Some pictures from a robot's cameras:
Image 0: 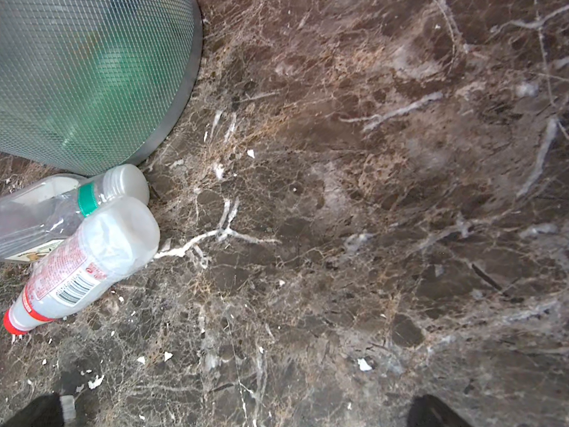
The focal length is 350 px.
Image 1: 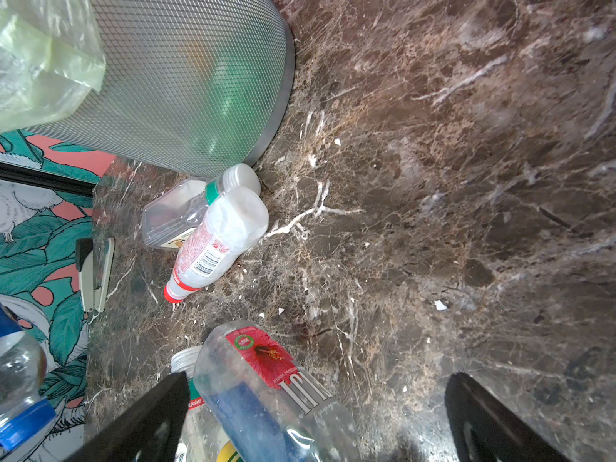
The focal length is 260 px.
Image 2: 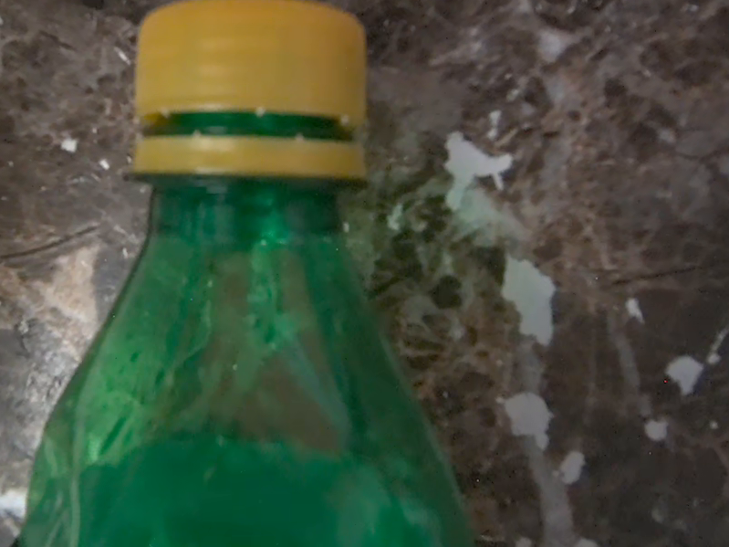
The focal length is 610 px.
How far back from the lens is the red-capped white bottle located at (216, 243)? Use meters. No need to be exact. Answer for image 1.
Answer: 0.25
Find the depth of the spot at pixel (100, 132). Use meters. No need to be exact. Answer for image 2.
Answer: 0.11
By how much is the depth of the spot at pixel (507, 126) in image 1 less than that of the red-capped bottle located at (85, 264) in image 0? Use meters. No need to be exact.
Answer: 0.08
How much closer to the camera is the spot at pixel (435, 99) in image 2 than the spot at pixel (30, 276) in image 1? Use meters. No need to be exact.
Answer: 0.52
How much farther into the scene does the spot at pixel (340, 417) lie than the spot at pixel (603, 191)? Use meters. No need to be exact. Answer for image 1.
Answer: 0.05
